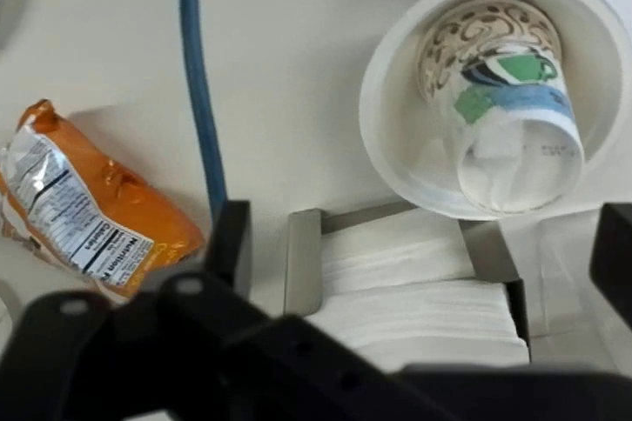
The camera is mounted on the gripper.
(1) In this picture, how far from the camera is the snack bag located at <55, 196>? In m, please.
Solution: Maybe 0.390 meters.
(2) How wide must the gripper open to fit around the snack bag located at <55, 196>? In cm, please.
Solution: 7.8 centimeters, roughly.
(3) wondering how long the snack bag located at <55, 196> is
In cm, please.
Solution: About 11.9 centimeters.
